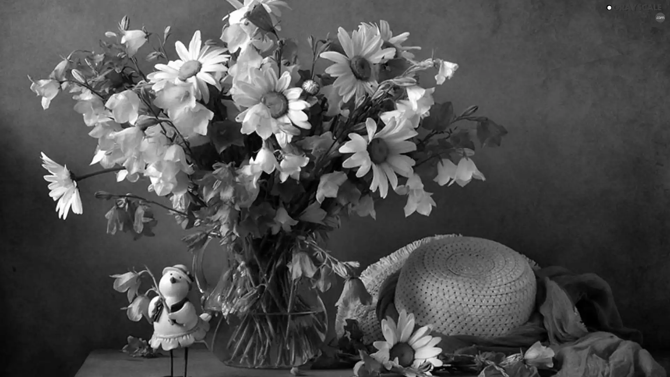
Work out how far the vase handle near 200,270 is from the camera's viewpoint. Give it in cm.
about 119.1 cm
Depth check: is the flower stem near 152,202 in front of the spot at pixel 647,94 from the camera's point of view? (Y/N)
Y
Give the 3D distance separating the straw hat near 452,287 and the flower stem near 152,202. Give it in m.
about 0.360 m
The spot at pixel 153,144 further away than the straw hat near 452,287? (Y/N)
N
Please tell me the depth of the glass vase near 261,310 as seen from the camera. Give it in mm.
about 1161 mm
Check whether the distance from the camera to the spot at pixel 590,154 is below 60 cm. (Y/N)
N
